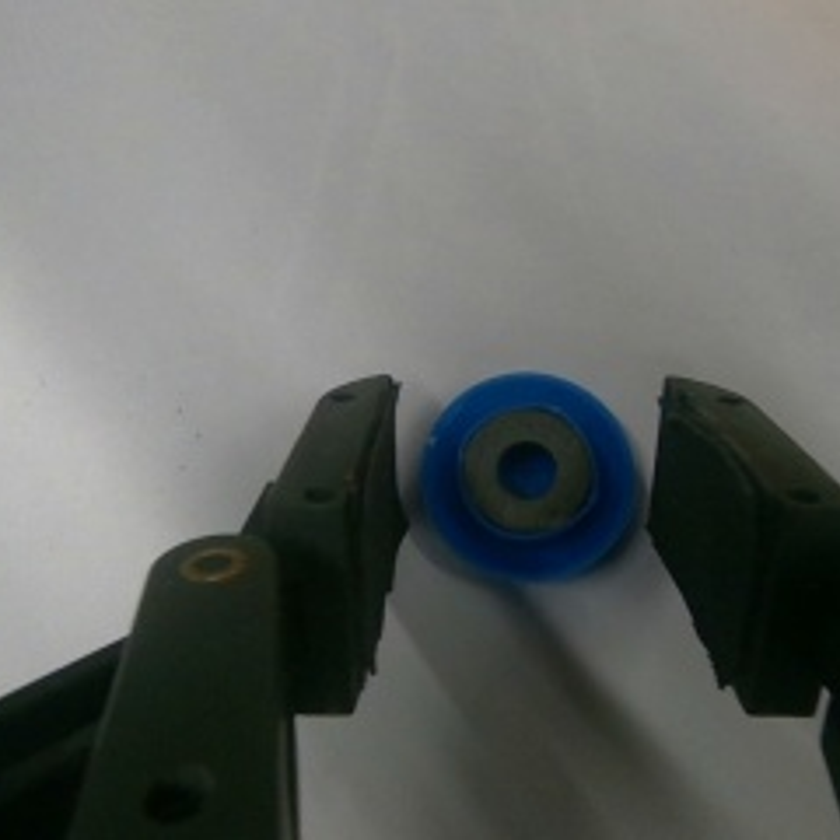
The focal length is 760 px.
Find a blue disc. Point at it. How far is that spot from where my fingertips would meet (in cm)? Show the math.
Where the fingertips would meet: at (527, 478), depth ≈ 11.2 cm
Blue disc: at (526, 481), depth ≈ 10.5 cm
Ahead = object depth - fingertip depth = 10.5 - 11.2 = -0.7 cm
Right of the fingertips ≈ -0.1 cm
Down from the fingertips ≈ 0.0 cm
Distance = sqrt(ahead^2 + right^2 + down^2) = sqrt((-0.7)^2 + (-0.1)^2 + 0.0^2) = 0.7 cm
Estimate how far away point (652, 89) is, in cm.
13.0
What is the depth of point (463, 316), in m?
0.118
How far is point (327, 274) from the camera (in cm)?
12.1
